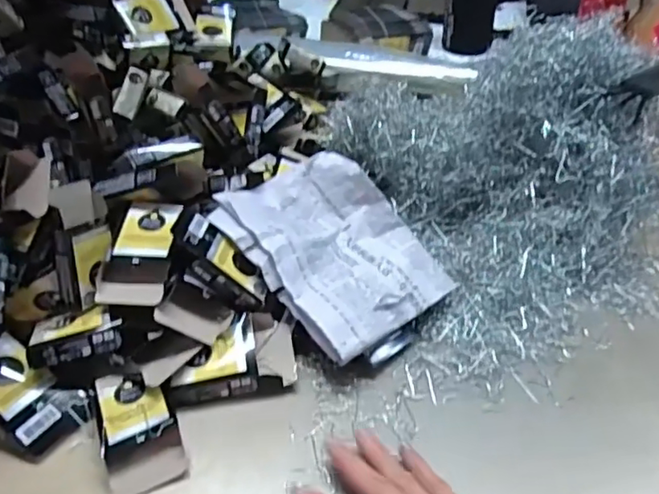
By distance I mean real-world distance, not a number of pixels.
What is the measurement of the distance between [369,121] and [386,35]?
0.31 m

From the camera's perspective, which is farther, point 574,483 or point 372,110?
point 372,110

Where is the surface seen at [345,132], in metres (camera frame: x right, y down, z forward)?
(0.018, -0.126, 0.633)

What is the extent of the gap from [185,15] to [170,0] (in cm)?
2.6

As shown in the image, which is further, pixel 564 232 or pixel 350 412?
pixel 564 232

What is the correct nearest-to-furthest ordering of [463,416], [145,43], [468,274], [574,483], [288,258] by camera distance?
[574,483]
[463,416]
[288,258]
[468,274]
[145,43]

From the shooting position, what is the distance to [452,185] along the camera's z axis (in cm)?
59.7

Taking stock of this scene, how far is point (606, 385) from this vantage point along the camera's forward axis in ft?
1.52

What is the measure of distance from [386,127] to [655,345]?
1.068ft

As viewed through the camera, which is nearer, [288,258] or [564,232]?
[288,258]

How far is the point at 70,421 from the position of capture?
0.45m

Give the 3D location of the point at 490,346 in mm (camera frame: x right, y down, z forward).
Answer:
(137, 85, 490)

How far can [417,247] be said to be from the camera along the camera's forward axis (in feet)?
1.77

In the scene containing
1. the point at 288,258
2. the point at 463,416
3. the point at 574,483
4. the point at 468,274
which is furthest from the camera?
the point at 468,274

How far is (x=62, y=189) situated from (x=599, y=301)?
48.0cm

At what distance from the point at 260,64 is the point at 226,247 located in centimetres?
32.3

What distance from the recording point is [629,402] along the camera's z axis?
45.1 centimetres

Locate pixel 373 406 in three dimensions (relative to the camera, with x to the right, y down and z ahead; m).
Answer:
(0.035, 0.127, 0.457)

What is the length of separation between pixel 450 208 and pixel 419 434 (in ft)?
0.84

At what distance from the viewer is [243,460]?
42.3 cm

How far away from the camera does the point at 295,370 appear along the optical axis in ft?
1.54

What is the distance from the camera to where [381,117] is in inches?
24.28

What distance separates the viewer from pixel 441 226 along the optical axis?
0.61 metres
